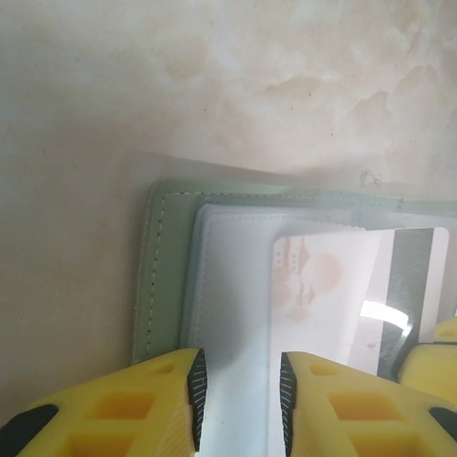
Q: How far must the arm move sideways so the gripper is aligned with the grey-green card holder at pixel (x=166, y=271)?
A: To line the gripper up with the grey-green card holder at pixel (x=166, y=271), it needs to move 1.9 cm left.
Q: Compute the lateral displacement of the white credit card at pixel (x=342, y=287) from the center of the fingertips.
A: The lateral offset of the white credit card at pixel (x=342, y=287) from the gripper fingertips is 3.0 cm right.
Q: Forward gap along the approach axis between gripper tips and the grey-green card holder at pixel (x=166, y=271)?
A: The approach depth from the fingertips to the grey-green card holder at pixel (x=166, y=271) is about 0.8 cm.
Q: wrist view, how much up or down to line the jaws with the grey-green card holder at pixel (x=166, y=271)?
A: The TCP, moving up or down in the tool frame to center on the grey-green card holder at pixel (x=166, y=271), needs to go 2.4 cm up.
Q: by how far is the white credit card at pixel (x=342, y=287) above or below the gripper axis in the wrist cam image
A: From the hand camera's perspective, the white credit card at pixel (x=342, y=287) is offset from the gripper centerline by 0.7 cm up.
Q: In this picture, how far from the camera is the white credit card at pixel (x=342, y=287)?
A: The camera sees the white credit card at pixel (x=342, y=287) at a depth of 11.4 cm.
